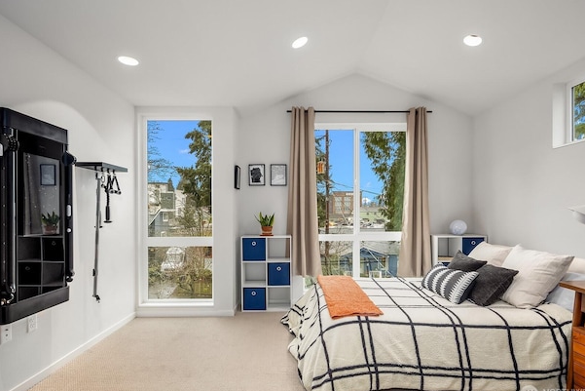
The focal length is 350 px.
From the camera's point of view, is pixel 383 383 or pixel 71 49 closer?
pixel 383 383

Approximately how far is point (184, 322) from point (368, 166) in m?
2.92

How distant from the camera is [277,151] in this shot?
14.8 feet

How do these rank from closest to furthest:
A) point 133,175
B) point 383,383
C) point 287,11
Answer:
1. point 383,383
2. point 287,11
3. point 133,175

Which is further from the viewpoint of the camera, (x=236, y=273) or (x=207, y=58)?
(x=236, y=273)

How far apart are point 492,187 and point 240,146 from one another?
3.12 metres

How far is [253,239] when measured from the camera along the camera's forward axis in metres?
4.10

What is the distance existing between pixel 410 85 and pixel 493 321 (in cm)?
299

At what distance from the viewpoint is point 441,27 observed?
3.07 meters

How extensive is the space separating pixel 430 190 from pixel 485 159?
74 centimetres

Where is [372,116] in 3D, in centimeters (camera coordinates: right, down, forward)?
(104, -103, 450)

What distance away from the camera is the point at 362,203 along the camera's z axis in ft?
14.9

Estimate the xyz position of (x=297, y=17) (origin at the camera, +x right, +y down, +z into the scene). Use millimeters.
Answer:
(39, -1391, 2721)

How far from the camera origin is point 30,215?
2.30 m

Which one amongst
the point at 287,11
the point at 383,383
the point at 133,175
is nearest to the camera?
the point at 383,383

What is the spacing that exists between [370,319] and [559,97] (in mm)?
2772

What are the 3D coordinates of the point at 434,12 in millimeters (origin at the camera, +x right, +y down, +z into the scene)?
(1192, -1533, 2902)

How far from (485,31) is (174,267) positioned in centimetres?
398

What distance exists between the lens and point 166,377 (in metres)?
2.53

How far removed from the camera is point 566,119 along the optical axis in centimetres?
319

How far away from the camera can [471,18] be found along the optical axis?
111 inches

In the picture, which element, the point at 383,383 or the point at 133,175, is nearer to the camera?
the point at 383,383

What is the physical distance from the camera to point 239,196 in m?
4.45
